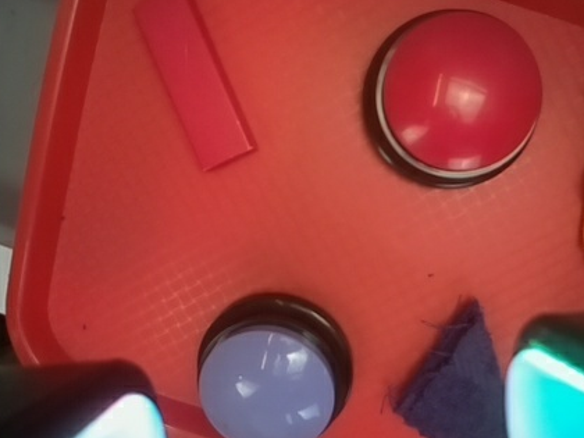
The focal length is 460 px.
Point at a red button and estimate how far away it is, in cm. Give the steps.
Pixel: (460, 85)
Endpoints: (459, 11), (459, 177)
Apparent size = 177 - 11 = 166 px
Real size ≈ 7.1 cm
Depth = focal length × real size / apparent size = 460 × 7.1 / 166 = 19.7 cm
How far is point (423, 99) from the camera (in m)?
0.20
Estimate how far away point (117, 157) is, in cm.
24.6
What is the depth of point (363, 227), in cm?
24.2
